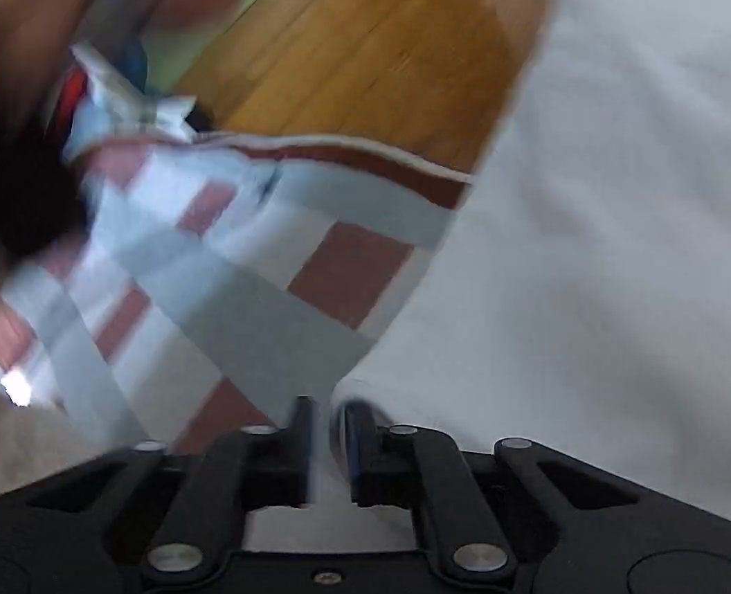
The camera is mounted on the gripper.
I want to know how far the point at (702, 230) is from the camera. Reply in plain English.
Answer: The point at (702, 230) lies at roughly 18.1 cm from the camera.
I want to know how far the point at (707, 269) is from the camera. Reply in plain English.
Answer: The point at (707, 269) lies at roughly 17.3 cm from the camera.
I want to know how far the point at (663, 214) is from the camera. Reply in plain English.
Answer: The point at (663, 214) lies at roughly 19.5 cm from the camera.
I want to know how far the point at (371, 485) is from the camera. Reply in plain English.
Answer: The point at (371, 485) lies at roughly 9.1 cm from the camera.
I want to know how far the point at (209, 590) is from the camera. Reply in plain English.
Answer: The point at (209, 590) lies at roughly 5.1 cm from the camera.
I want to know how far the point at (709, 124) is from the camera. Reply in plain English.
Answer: The point at (709, 124) lies at roughly 19.7 cm from the camera.
